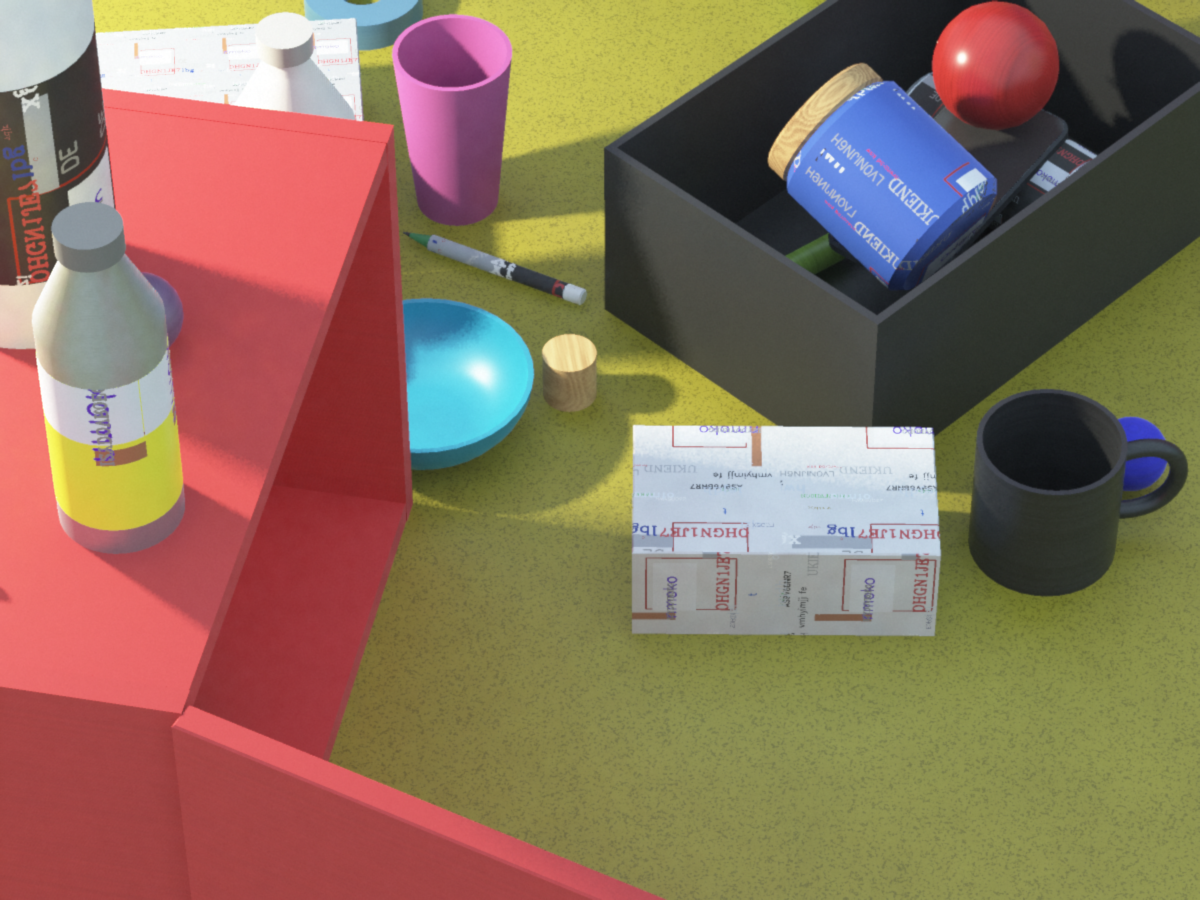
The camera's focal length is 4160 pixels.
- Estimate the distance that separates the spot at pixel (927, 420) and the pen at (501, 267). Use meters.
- about 0.27 m
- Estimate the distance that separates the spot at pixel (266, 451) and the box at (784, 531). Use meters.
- about 0.35 m
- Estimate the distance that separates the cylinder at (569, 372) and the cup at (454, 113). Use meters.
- about 0.17 m
